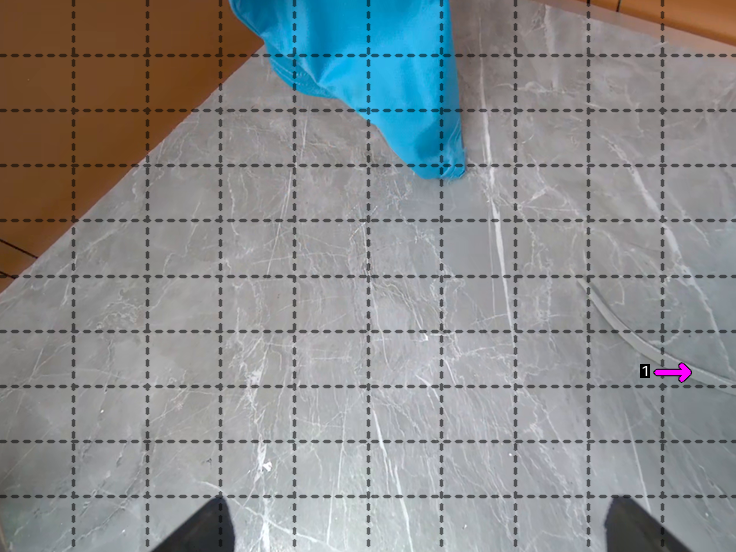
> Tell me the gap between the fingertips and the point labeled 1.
245 mm
